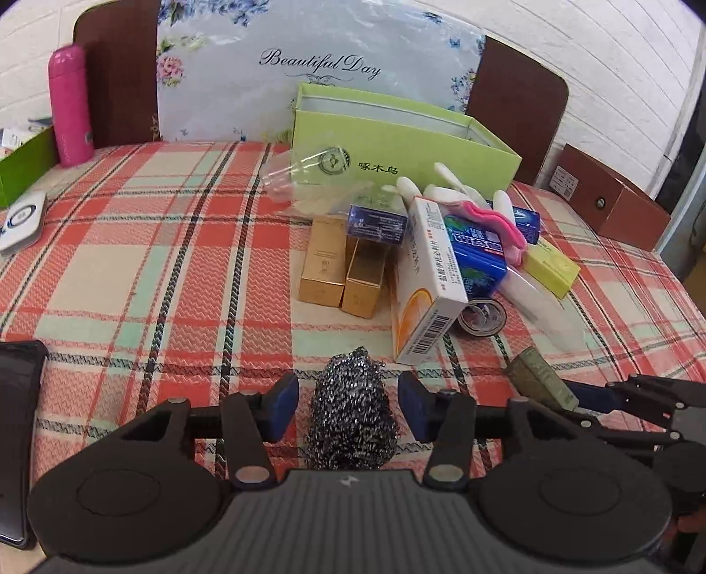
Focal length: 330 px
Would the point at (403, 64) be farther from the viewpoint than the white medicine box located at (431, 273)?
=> yes
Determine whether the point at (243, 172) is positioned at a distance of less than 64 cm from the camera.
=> yes
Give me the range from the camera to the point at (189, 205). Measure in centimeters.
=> Looks like 29.3 cm.
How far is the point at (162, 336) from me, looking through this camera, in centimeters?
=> 19.1 cm, roughly.
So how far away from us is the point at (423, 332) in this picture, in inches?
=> About 7.5 in from the camera.
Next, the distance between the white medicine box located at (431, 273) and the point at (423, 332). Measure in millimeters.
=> roughly 35 mm
